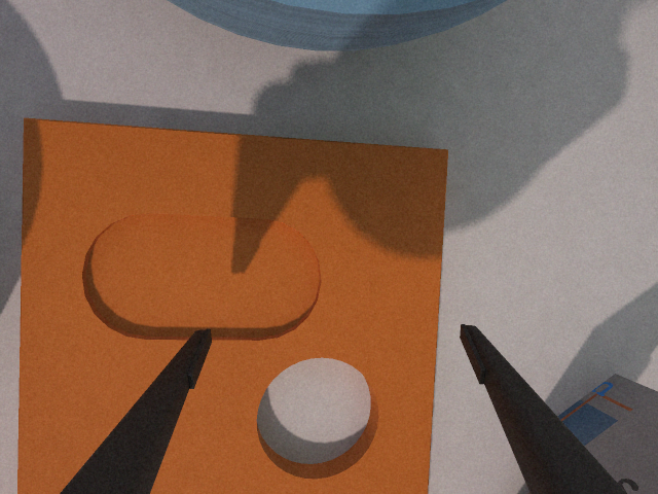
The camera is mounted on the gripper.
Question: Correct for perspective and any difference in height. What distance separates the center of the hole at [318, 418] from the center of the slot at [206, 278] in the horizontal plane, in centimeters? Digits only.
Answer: 6

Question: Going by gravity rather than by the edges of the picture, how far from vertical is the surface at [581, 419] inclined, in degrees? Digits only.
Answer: 0

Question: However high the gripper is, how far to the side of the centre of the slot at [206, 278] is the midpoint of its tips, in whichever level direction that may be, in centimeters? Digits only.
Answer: 4

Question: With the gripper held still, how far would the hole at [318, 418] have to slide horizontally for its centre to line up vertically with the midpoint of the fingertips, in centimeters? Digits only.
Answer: 3

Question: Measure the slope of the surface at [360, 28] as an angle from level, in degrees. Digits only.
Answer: 89

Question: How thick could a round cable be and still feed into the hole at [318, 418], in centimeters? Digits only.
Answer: 4

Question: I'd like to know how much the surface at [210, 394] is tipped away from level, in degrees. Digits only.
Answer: 0

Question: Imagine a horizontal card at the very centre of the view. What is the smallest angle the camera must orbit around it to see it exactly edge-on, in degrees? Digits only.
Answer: 79

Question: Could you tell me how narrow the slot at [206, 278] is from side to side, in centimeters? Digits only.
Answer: 4

